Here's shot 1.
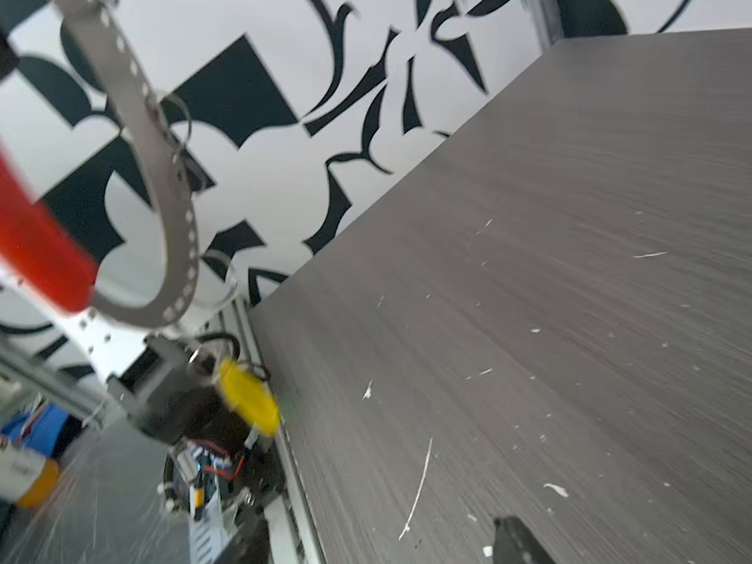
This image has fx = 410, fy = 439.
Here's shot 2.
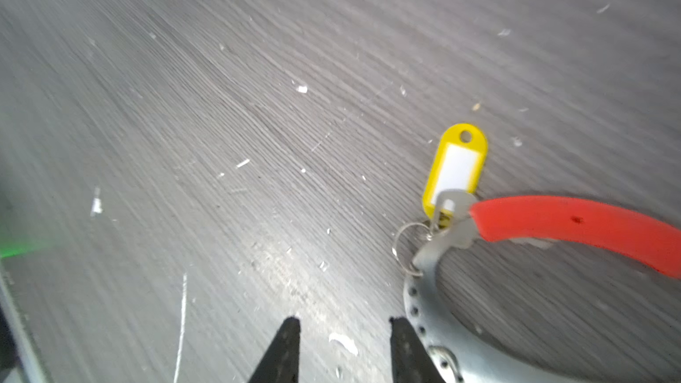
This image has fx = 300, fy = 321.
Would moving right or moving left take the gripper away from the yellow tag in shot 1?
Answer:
Right.
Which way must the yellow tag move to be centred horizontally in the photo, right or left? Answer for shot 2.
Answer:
Left.
